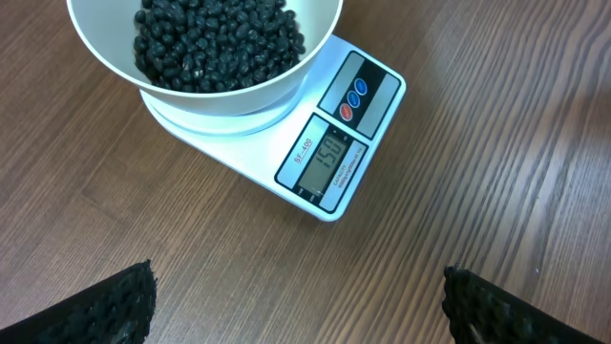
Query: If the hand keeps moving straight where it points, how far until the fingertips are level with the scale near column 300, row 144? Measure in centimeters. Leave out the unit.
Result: 16.7
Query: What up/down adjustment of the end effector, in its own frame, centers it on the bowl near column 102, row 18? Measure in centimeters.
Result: up by 7.5
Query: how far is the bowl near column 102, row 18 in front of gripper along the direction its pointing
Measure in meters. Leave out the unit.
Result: 0.148
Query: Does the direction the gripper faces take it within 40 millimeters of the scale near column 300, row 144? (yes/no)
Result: Yes
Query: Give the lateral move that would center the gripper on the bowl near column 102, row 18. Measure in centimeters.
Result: left by 13.0
